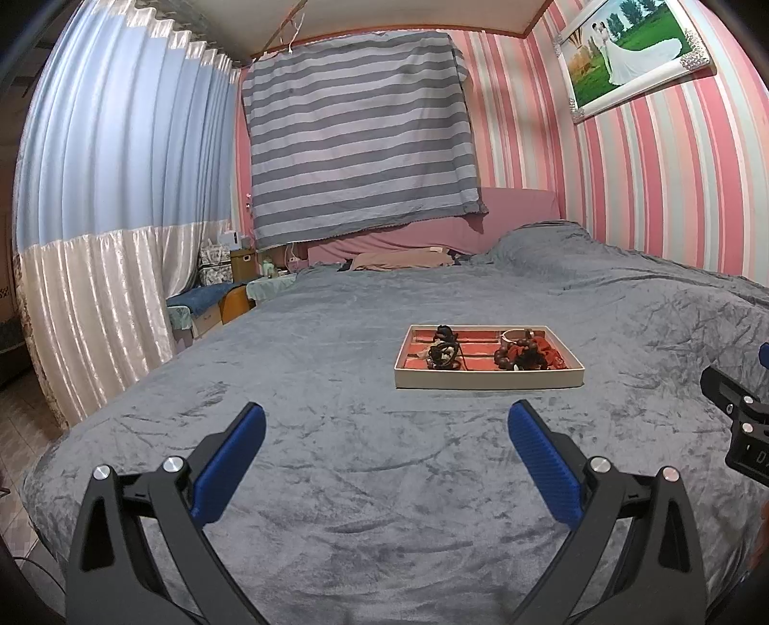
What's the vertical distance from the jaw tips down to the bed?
The tips are 7.4 inches up.
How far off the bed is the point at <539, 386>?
Its height is 0.0 inches.
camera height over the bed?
The camera is at 10.2 inches.
